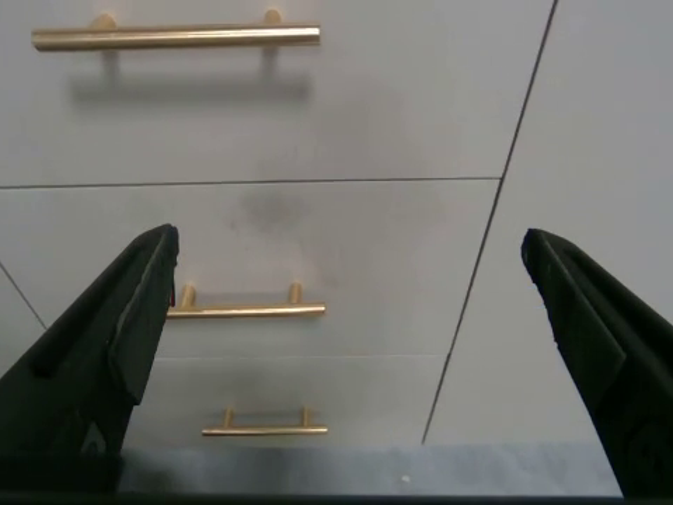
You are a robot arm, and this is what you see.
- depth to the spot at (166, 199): 32.9 centimetres
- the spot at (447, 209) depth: 36.1 centimetres
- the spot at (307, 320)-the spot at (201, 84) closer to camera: The spot at (201, 84)
